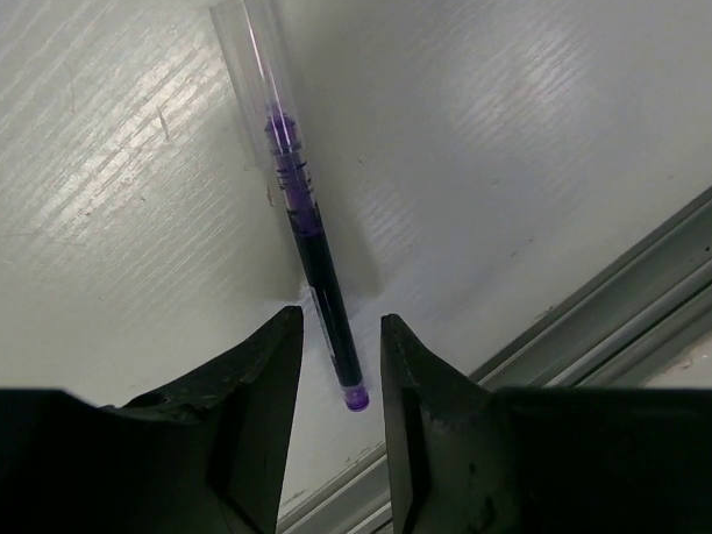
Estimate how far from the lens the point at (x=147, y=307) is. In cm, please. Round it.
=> 15
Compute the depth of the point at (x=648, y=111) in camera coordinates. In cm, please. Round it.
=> 15
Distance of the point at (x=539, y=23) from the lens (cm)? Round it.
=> 13
